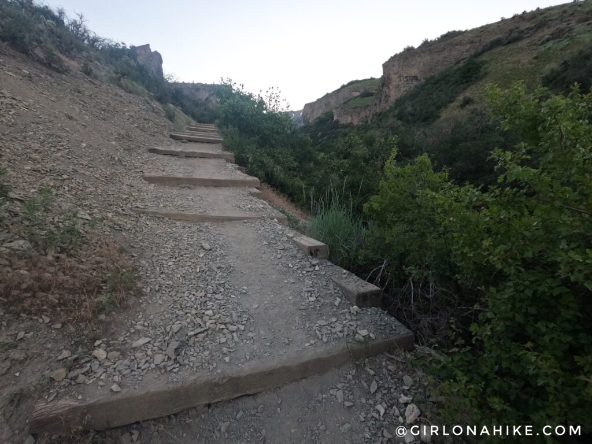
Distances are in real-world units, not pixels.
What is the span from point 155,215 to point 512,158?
3929mm

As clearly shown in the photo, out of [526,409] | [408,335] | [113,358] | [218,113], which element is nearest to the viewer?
[526,409]

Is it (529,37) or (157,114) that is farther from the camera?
(529,37)

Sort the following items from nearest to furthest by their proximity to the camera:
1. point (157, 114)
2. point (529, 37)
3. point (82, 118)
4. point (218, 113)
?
point (82, 118), point (157, 114), point (218, 113), point (529, 37)

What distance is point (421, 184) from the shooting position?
2572 millimetres

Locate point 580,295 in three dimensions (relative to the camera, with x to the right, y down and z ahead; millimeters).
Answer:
(1158, 300, 1162)

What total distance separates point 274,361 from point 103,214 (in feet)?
9.09

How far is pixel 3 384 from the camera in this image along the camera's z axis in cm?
157

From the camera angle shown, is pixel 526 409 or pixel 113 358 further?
pixel 113 358

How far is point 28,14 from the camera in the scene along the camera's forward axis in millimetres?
8562

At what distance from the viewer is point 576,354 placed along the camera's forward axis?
1117 millimetres

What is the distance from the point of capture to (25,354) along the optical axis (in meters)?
1.73

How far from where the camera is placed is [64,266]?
2.26 meters

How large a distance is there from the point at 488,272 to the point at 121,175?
210 inches

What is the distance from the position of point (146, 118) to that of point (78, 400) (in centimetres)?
970

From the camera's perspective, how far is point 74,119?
19.4 feet

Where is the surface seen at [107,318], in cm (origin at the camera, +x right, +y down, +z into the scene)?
(-138, 71, 210)

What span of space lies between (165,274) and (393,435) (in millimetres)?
2266

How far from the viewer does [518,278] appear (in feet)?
4.02

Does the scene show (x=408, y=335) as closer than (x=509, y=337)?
No

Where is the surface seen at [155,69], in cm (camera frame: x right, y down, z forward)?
(-1448, -1580, 2953)

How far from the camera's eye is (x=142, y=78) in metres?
14.4

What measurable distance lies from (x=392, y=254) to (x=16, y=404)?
2.69 metres
